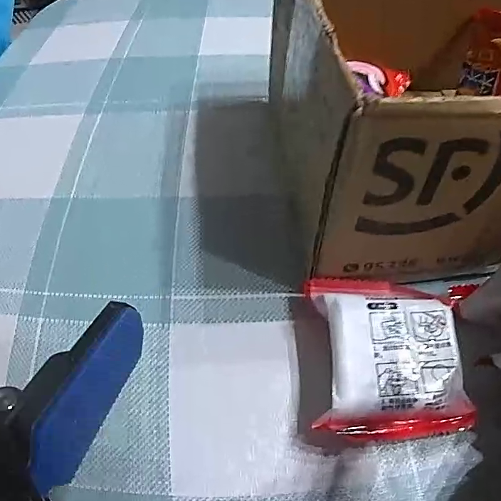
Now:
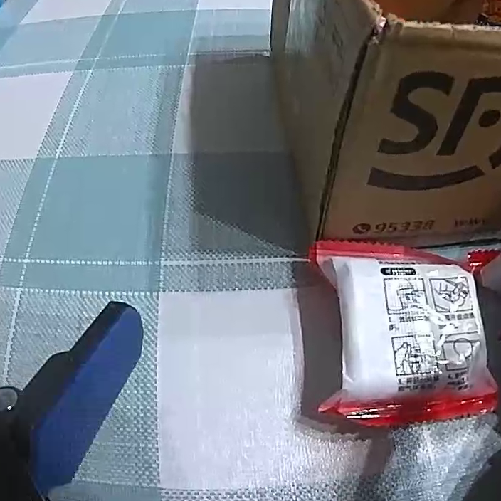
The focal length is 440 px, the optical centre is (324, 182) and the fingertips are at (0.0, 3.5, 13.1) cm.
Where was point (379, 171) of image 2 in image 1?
[365, 219]
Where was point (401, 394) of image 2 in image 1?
[384, 413]
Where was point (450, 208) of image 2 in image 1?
[431, 248]
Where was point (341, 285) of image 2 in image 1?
[332, 317]
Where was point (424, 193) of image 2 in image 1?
[406, 237]
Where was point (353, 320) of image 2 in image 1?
[341, 348]
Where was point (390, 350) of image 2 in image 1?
[374, 374]
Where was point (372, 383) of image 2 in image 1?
[359, 403]
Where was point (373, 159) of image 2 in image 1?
[359, 209]
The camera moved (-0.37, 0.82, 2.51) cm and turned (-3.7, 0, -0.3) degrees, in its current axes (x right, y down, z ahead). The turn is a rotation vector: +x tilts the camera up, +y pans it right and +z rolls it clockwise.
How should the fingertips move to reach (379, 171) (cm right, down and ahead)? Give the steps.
Match in image 1: (365, 219)
Lens distortion: small
Without the rotation = (365, 219) rotated by (3.7, 0, 0.3) degrees = (365, 191)
Shift in y = 191 - 171 = 20 px
Pixels from centre = 191 - 182 = 9 px
Depth = (focal length · move down - pixels from centre · move ahead) / shift = (440 · 0.82 - 9 · 2.51) / 20 = (360.8 - 22.59) / 20 = 338.21 / 20 = 16.9 cm
Right of the camera = (x - centre x) · depth / focal length = (379 - 324) · 16.9 / 440 = 2.1 cm
Down from the camera = (y - centre y) · depth / focal length = (171 - 182) · 16.9 / 440 = -0.4 cm
Offset = (right, down, depth) - fingertips = (2.1, -0.4, 16.9) - (0.0, 3.5, 13.1) = (2.1, -3.9, 3.8) cm
Between the fingers? no
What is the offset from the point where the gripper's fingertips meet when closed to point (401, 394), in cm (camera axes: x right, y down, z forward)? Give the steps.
Match in image 1: (384, 413)
Lens distortion: noticeable, but triangulation still works here
Without the rotation = (384, 413) rotated by (3.7, 0, 0.3) degrees = (381, 378)
Shift in x = 381 - 401 = -20 px
Pixels from centre = 381 - 324 = 57 px
Depth = (focal length · move right - pixels from centre · move ahead) / shift = (440 · (-0.37) - 57 · 2.51) / (-20) = (-162.8 - 143.07) / (-20) = -305.87 / (-20) = 15.3 cm
Right of the camera ≈ 2.9 cm
Down from the camera ≈ 8.2 cm
Offset = (right, down, depth) - fingertips = (2.9, 8.2, 15.3) - (0.0, 3.5, 13.1) = (2.9, 4.7, 2.2) cm
Between the fingers? no
